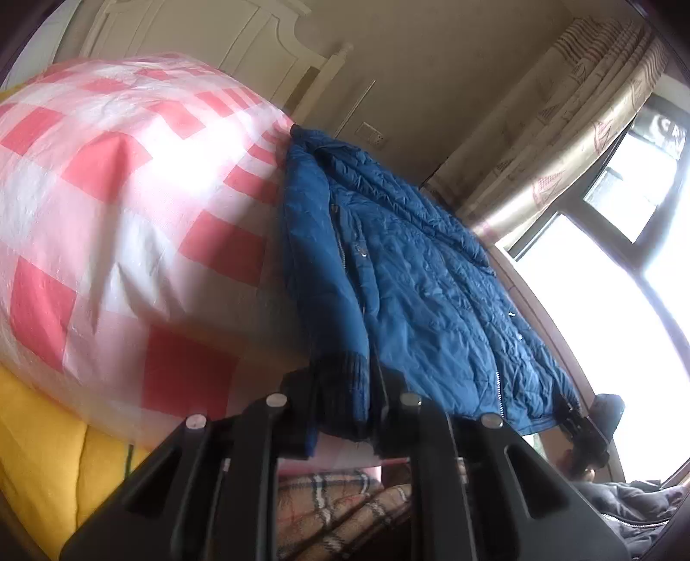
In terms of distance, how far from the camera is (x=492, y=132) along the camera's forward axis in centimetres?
97.8

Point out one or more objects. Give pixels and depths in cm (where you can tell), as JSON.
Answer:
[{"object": "yellow sheet", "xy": [43, 453]}, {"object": "red-and-white checked plastic cover", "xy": [130, 216], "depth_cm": 11.5}, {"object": "blue quilted jacket", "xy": [410, 276], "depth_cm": 26.3}]

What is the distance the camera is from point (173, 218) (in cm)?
14.4

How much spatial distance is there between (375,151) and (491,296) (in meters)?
1.144

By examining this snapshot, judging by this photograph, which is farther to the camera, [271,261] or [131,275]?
[271,261]

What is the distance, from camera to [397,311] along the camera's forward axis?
206mm

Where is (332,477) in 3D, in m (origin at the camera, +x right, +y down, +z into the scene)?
(-0.012, 0.204, 0.228)

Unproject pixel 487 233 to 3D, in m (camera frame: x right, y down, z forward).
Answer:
(0.512, -0.184, 0.845)

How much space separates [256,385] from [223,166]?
0.215 meters

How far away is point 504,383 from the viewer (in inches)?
9.45

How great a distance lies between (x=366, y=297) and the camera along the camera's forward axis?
19.7 cm

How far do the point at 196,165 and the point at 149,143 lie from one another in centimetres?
5.1

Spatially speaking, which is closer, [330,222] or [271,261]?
[271,261]

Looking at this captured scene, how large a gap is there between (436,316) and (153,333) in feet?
0.715

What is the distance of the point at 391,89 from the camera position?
1072mm

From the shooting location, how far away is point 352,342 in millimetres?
112

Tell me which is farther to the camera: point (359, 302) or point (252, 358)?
point (359, 302)

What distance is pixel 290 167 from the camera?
0.307 m
